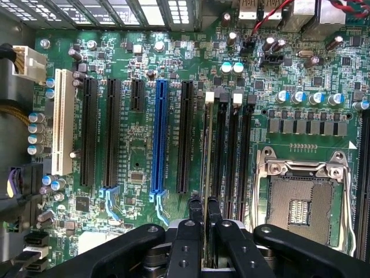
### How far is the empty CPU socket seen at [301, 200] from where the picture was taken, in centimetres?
18.2 cm.

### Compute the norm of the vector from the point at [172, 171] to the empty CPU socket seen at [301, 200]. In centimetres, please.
10.7 cm.

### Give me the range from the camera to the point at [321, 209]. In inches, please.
7.1 in.

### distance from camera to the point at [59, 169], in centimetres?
18.2 cm.

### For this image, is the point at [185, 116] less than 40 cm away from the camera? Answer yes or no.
Yes.

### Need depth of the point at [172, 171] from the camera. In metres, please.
0.191 m.

